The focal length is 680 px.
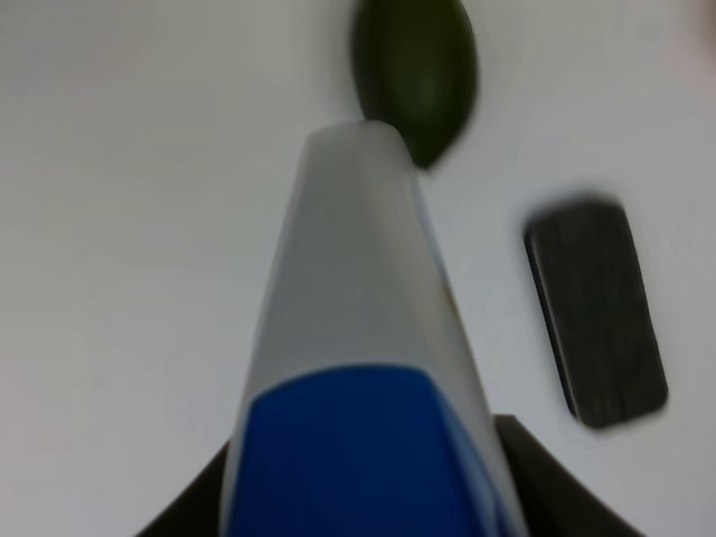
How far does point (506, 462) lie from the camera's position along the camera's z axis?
10.0 cm

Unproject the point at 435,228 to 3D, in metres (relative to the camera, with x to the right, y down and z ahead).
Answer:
(0.037, -0.023, 0.354)

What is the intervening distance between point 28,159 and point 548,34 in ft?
0.864

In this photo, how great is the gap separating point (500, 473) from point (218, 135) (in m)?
0.272

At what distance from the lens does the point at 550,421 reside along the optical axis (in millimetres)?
374

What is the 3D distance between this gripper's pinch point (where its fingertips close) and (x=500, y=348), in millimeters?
253

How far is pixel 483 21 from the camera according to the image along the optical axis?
1.110ft

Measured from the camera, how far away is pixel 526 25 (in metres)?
0.340

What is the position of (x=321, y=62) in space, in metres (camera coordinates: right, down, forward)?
(-0.021, -0.104, 0.337)

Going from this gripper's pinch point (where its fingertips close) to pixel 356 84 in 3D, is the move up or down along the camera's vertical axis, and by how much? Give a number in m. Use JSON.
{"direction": "up", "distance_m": 0.119}

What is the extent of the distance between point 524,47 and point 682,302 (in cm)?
16.1

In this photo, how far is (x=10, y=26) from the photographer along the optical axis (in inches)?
12.61

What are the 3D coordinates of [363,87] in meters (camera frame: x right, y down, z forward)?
(-0.001, -0.084, 0.309)

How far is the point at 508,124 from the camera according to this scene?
348 mm

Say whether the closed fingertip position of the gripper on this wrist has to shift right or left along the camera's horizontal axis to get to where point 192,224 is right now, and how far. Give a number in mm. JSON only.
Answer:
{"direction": "left", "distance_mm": 90}

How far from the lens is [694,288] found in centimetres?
37.1

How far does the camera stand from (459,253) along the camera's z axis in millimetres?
357

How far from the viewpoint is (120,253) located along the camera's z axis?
1.129ft

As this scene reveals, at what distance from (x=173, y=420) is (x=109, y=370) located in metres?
0.042

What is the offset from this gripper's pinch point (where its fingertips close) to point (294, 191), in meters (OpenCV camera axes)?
(-0.039, -0.072, 0.223)

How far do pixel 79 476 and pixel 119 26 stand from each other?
0.751 ft

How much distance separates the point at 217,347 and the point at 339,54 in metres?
0.162
